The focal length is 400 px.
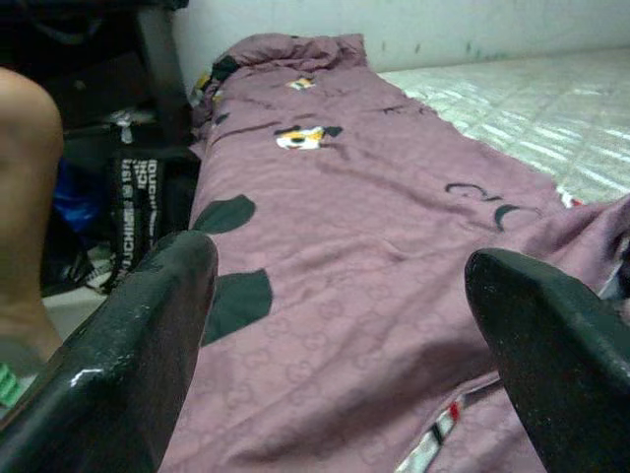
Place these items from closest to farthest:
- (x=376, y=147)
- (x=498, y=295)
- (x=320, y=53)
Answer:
(x=498, y=295) < (x=376, y=147) < (x=320, y=53)

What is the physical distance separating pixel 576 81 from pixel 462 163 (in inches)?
31.18

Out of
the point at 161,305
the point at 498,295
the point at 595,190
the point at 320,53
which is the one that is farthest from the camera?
the point at 320,53

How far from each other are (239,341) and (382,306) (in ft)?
0.30

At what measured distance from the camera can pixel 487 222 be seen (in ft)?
1.29

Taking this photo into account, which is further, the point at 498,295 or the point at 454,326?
the point at 454,326

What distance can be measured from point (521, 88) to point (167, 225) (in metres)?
0.98

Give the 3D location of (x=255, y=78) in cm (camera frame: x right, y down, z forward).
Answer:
(-17.9, -47.5, 121.4)

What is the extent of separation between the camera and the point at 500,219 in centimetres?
39.5

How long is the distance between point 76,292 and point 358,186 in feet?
3.10

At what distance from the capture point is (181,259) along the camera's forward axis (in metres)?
0.08

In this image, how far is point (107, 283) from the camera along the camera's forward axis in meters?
1.05

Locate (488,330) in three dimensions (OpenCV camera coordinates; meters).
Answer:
(0.041, 0.022, 0.095)

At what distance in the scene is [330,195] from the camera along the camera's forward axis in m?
0.49

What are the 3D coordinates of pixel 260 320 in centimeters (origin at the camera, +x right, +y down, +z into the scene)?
(-3.6, 5.7, 26.9)

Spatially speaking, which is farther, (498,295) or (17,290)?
(17,290)

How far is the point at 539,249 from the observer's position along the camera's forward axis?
25.0 centimetres

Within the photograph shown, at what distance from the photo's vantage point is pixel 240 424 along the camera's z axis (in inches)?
7.95

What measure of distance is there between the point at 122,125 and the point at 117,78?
0.12 metres

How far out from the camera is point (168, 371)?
0.233 feet

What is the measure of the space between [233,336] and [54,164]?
583 mm

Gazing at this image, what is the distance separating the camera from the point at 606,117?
2.509 ft

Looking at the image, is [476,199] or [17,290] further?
[17,290]
